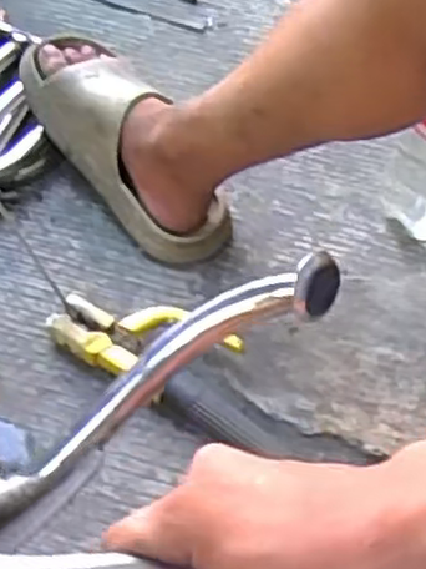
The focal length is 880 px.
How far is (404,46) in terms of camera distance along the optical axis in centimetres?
53.4

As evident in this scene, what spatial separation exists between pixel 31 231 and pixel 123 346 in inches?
6.69

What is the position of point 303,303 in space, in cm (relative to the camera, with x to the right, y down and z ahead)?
(4.3, 0.9, 43.0)

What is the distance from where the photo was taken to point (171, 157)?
82.6 cm

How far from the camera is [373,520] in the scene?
1.167ft

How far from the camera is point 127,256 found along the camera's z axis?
89.5cm

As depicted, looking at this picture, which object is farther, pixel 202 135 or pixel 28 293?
pixel 28 293

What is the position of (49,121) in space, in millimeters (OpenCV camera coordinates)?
(-172, -169, 908)

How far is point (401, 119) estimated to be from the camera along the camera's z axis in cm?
60.6

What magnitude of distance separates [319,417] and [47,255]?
30.6 centimetres

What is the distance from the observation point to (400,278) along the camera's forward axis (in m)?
0.898

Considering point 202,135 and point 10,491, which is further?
point 202,135

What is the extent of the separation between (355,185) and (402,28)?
17.33 inches

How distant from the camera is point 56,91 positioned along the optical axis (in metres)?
0.898

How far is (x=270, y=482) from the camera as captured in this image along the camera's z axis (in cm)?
37.3

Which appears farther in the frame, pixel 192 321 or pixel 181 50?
pixel 181 50

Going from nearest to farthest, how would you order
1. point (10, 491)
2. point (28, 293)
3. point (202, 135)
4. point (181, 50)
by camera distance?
point (10, 491) < point (202, 135) < point (28, 293) < point (181, 50)

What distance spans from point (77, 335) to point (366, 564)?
1.619ft

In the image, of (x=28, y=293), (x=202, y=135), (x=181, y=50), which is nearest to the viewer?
(x=202, y=135)

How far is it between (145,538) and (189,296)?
509 millimetres

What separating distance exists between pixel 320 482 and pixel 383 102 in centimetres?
30.5

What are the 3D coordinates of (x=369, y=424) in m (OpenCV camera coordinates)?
(0.135, 0.119, 0.800)

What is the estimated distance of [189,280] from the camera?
34.67 inches
